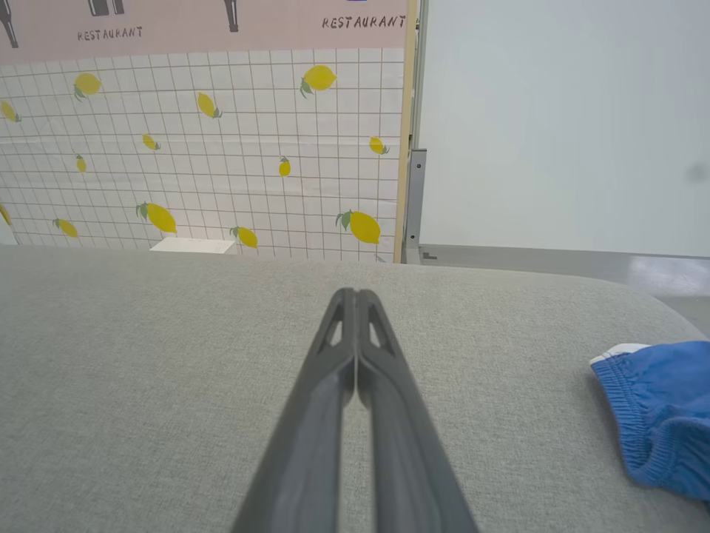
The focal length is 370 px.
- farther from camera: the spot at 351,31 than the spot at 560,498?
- Yes
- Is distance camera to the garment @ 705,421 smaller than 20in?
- Yes
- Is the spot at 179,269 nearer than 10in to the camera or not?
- No
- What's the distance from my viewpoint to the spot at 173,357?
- 12.0in
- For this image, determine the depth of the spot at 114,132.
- 36.3in
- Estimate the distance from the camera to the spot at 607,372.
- 10.4in
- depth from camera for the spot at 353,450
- 9.2in
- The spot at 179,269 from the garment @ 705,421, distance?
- 19.2in
